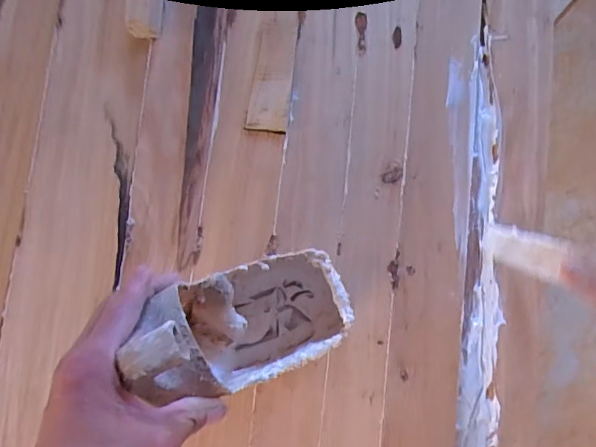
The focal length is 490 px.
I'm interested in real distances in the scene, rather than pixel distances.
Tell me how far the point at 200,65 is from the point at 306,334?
1.008 ft

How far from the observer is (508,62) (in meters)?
0.52

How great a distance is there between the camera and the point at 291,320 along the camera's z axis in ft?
1.62

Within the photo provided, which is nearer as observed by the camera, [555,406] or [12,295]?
[12,295]

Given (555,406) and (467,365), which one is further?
(555,406)

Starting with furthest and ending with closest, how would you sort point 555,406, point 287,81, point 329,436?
point 555,406 → point 287,81 → point 329,436

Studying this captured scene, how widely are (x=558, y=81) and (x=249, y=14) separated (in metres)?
0.73

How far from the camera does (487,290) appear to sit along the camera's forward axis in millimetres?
491

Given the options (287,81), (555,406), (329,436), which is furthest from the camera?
(555,406)

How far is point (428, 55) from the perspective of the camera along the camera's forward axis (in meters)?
0.52

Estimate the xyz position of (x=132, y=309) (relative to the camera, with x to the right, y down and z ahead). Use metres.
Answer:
(-0.106, 0.055, 0.315)

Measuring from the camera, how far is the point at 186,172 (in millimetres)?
524

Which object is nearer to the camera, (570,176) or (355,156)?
(355,156)

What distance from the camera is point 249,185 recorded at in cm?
51.7

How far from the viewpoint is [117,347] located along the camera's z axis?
29.7 centimetres

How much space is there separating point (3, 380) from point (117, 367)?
12.77 inches

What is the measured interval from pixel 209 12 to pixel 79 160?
216 mm

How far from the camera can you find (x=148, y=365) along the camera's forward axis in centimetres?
27.9

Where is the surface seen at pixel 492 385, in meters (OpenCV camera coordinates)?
(0.190, 0.158, 0.479)

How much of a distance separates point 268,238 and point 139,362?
0.24m

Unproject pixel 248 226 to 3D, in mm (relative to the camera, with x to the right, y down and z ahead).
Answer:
(-52, 3, 512)

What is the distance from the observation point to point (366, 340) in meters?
0.49

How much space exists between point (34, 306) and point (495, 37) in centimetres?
57.1
